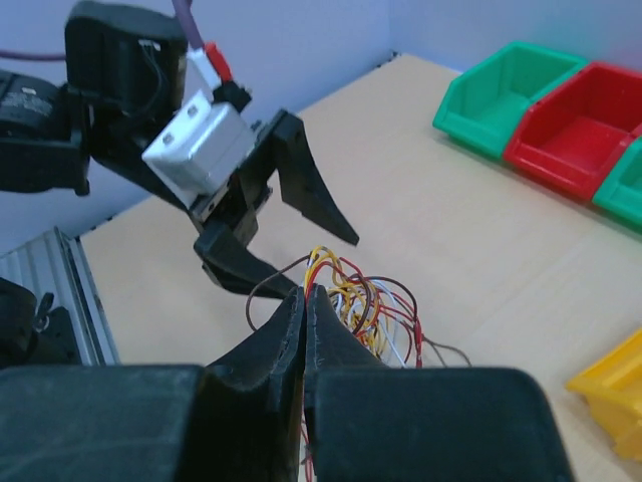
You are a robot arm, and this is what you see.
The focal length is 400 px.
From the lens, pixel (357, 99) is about 73 centimetres away.
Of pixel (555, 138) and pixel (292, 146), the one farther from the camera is pixel (555, 138).
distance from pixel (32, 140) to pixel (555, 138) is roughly 60 centimetres
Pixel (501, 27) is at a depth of 62 centimetres.
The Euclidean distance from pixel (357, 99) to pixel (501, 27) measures 26 centimetres.
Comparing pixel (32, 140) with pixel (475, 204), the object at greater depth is pixel (475, 204).
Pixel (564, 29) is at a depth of 55 centimetres.
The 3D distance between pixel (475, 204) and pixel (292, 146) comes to 32 centimetres.
